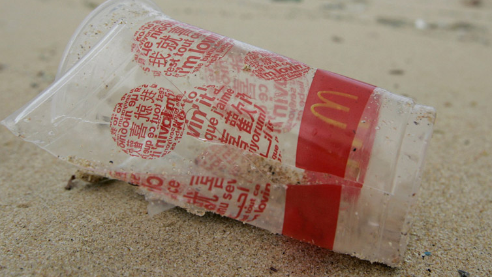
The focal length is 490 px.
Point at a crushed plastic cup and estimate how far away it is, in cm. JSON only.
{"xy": [232, 132], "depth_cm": 16.3}
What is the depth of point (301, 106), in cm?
16.4
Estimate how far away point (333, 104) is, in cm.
16.3
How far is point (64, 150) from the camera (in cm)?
17.6
